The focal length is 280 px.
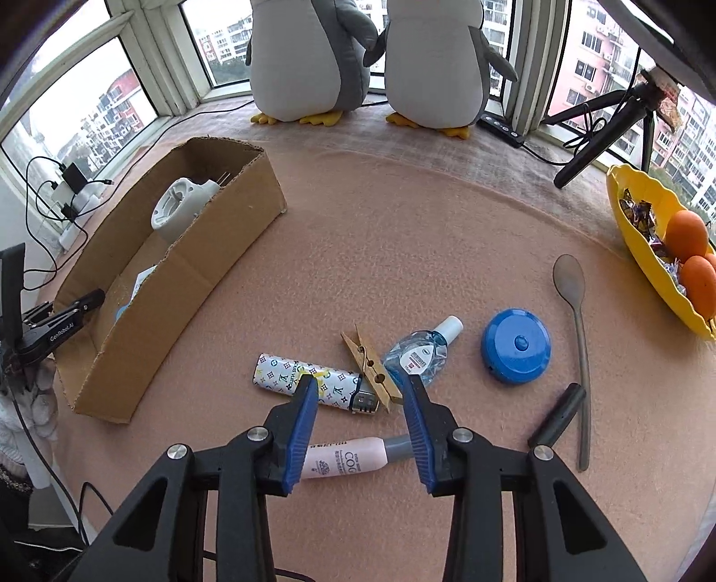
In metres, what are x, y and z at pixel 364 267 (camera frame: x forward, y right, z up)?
(0.203, 0.004, 0.033)

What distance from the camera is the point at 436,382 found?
0.165 m

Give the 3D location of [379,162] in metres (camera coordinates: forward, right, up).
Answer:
(0.254, 0.020, 0.152)

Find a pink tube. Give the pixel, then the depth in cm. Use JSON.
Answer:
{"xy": [349, 457], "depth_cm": 13.5}

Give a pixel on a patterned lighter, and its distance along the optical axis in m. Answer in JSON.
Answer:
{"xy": [282, 374], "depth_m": 0.165}

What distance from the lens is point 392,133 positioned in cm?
28.2

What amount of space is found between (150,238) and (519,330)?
14.84 inches

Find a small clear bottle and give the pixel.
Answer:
(419,354)

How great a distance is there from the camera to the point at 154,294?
0.493ft

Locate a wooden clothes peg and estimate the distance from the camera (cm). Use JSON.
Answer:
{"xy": [369, 363], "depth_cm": 15.9}

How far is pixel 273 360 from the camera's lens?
0.170 meters

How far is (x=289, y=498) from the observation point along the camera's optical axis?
14.2 centimetres

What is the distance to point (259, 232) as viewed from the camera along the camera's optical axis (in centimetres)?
22.0

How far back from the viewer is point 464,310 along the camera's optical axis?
0.182 m

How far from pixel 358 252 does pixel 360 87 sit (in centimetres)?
25.1

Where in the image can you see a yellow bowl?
[636, 242]

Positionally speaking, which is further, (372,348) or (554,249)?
(554,249)

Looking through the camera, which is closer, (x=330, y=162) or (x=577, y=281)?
(x=577, y=281)

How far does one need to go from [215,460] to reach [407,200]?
0.232 metres

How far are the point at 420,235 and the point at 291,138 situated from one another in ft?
0.749

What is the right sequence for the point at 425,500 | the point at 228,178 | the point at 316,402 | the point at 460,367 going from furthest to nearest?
the point at 228,178, the point at 460,367, the point at 425,500, the point at 316,402

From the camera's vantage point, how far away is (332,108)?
0.950 ft

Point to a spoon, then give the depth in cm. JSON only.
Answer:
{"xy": [575, 314], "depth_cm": 16.5}
